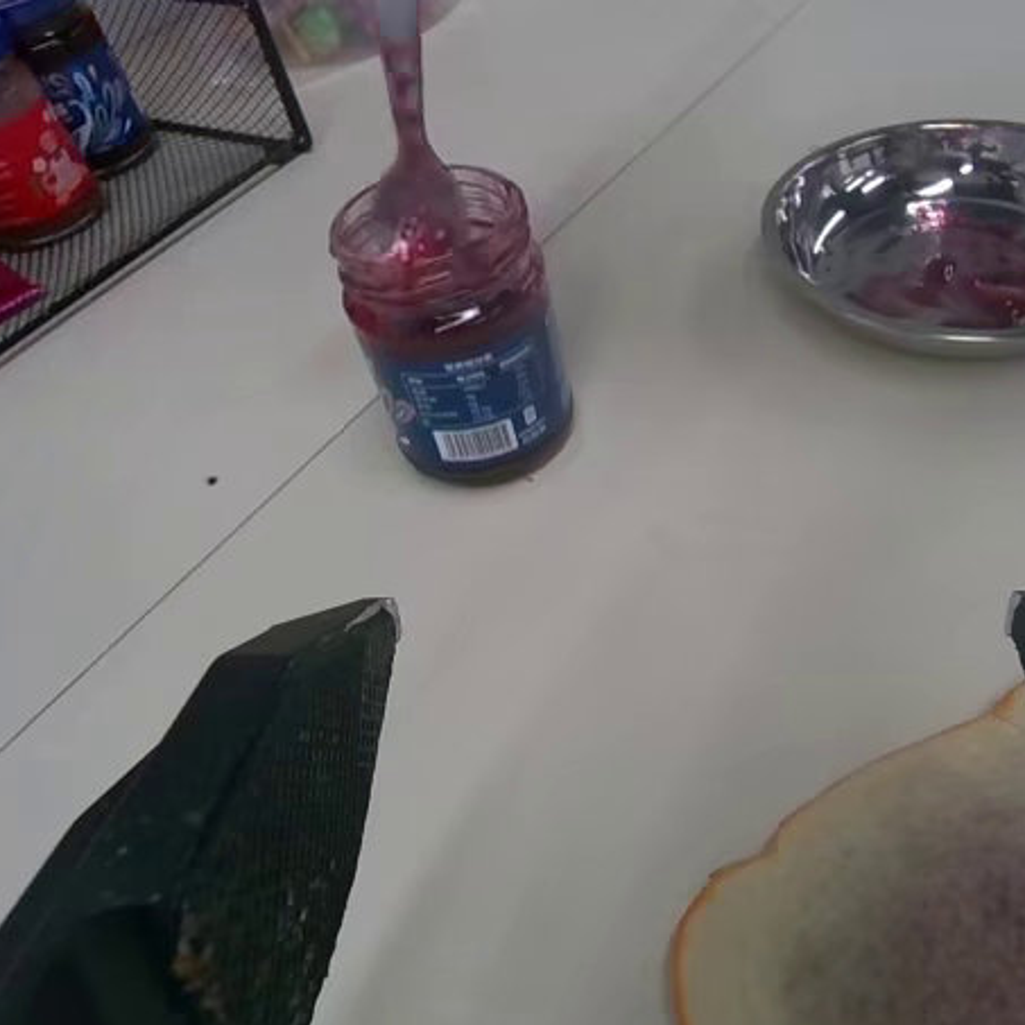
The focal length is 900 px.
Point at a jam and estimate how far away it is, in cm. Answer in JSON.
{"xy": [455, 326], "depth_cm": 23.3}
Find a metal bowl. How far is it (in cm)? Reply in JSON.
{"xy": [978, 238], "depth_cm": 32.6}
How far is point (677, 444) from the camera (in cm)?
28.1
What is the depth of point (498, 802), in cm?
21.0
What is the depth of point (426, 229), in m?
0.23
